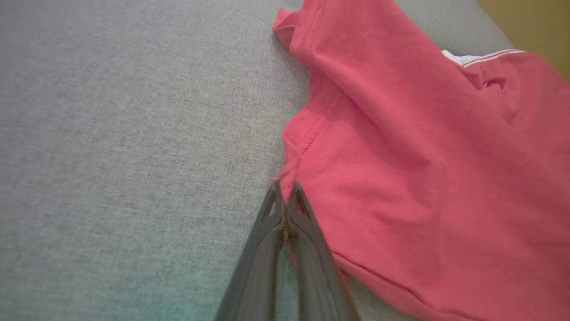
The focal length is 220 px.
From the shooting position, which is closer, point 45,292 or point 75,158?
point 45,292

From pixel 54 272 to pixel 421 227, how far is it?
0.160 meters

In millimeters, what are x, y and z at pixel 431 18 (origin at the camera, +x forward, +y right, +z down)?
(423, 296, -308)

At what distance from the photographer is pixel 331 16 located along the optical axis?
12.3cm

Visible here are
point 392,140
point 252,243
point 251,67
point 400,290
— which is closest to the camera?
point 252,243

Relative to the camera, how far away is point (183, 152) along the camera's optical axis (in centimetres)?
11.4

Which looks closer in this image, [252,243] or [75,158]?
[252,243]

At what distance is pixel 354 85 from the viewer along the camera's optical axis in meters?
0.121

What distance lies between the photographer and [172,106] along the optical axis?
0.413 feet

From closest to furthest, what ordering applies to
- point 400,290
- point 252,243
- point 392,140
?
point 252,243 → point 400,290 → point 392,140

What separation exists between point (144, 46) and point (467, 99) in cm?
20.8

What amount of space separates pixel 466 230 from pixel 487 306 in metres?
0.039

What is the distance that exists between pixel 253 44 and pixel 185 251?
0.160 meters

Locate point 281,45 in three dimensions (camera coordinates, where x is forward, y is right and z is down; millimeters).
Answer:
(184, -3, -107)

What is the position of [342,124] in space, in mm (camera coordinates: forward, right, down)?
(127, 34, -27)

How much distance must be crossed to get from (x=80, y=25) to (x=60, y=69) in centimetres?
5.1

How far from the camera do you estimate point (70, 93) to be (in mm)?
116

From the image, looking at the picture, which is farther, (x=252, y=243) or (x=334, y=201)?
(x=334, y=201)

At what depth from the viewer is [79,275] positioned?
8.2cm

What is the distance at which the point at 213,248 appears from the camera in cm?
9.7

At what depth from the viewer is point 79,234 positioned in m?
0.087

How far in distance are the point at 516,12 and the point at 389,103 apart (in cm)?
87.8

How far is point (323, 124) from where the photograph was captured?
128 mm
